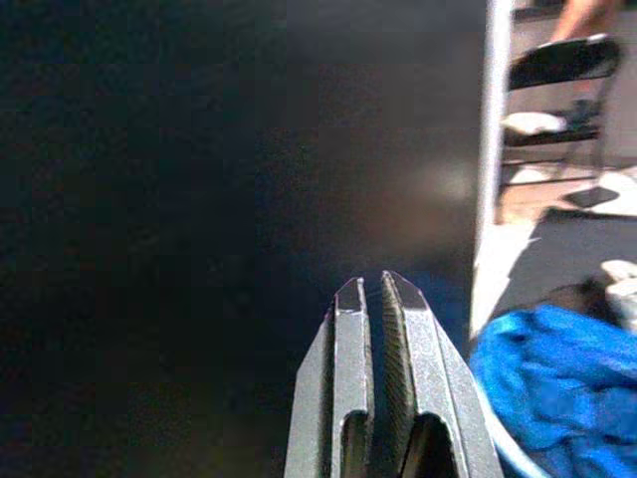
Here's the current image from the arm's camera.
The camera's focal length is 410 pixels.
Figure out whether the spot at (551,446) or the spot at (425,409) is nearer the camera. The spot at (425,409).
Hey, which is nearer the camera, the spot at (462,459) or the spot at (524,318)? The spot at (462,459).
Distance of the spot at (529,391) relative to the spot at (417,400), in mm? Approximately 506 mm.
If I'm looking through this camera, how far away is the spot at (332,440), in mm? Approximately 65 mm.
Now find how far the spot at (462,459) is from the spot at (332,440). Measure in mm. Approximately 20 mm.
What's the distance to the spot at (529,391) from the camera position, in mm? Approximately 492 mm.
